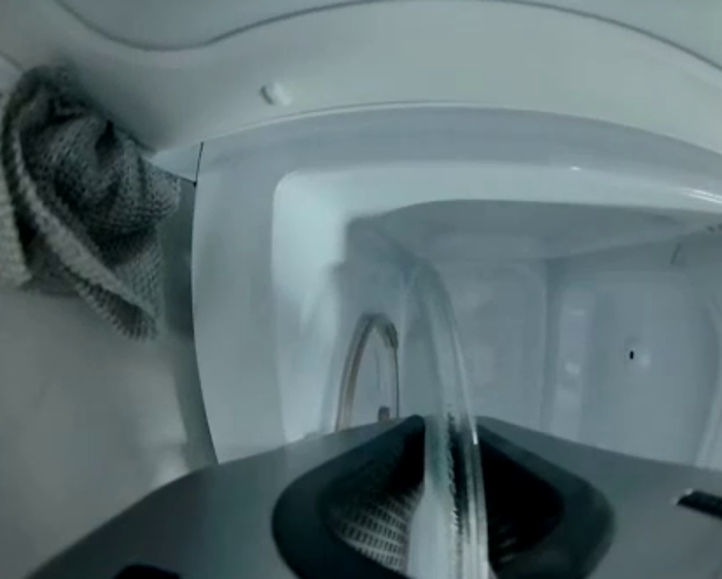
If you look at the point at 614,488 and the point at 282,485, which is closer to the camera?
the point at 614,488

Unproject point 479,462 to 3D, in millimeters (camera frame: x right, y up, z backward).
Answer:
(37, -60, -74)

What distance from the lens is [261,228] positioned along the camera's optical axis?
64mm

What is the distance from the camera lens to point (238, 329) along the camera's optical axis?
67mm

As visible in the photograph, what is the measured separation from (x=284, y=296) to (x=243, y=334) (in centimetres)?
1.4

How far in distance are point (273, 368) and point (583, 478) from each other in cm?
8.4

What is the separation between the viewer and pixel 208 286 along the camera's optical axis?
2.72 inches

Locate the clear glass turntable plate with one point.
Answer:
(437, 369)

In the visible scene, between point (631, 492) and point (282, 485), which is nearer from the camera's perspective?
point (631, 492)

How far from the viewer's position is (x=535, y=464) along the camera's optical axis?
54mm

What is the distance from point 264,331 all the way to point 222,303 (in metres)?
0.01

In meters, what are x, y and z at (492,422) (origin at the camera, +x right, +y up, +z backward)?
(0.047, -0.051, -0.084)

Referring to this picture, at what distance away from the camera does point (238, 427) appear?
0.231 ft

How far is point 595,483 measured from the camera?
0.04 metres

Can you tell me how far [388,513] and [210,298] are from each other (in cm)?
9.0

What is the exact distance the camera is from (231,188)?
65 millimetres

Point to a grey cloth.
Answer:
[37,195]

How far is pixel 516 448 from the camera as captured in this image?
0.07m
